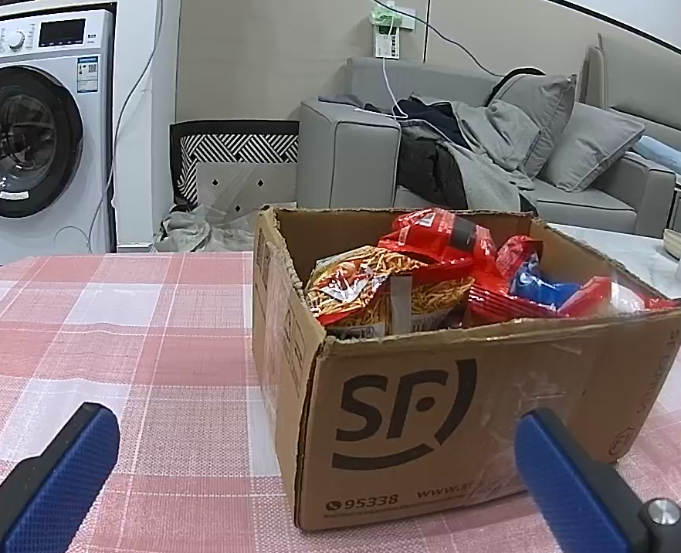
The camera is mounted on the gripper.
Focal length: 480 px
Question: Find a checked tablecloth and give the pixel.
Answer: x=82, y=342

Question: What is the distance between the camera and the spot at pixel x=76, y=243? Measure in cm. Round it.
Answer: Roughly 153 centimetres from the viewpoint.

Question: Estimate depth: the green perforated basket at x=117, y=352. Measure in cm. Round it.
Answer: This image doesn't seem to have a green perforated basket in it.

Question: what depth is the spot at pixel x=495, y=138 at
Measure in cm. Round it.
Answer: About 173 centimetres.

